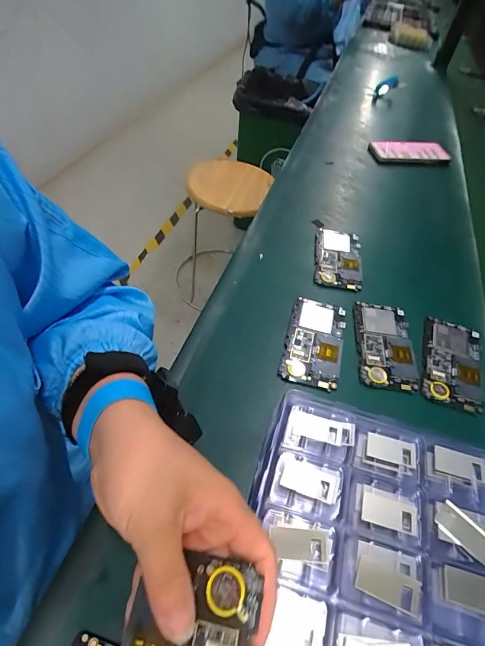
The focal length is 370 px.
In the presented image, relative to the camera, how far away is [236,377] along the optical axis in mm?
418

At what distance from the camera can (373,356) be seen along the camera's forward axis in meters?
0.43

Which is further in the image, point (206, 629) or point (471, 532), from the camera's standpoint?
point (471, 532)

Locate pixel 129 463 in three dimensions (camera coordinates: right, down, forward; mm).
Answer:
(-61, 75, 202)

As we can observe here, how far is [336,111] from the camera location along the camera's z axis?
2.908 ft

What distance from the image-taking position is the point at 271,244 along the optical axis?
558 millimetres

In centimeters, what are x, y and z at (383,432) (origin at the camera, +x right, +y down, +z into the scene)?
(13.1, 10.1, 34.0)

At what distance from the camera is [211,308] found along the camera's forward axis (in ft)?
1.56

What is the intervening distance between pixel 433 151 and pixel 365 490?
29.59 inches

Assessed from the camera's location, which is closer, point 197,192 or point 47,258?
point 47,258

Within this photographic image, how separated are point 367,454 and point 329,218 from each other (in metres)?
0.42

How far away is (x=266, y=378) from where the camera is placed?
1.367 feet

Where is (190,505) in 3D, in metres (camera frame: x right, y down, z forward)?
(-0.027, 0.096, 0.197)

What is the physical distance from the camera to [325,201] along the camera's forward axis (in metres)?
0.65

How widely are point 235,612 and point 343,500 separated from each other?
0.15 metres

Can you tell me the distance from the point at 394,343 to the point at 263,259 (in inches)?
8.49

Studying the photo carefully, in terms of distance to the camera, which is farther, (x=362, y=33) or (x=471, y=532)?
(x=362, y=33)

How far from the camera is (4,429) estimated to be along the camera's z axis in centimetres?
22.0

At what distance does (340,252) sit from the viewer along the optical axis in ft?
1.80

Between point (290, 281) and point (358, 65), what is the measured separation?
102.2 centimetres

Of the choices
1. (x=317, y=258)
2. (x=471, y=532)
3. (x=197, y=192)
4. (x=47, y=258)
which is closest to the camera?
(x=47, y=258)

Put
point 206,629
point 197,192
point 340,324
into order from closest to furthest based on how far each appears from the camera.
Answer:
point 206,629 → point 340,324 → point 197,192

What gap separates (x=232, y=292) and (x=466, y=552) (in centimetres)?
35.4
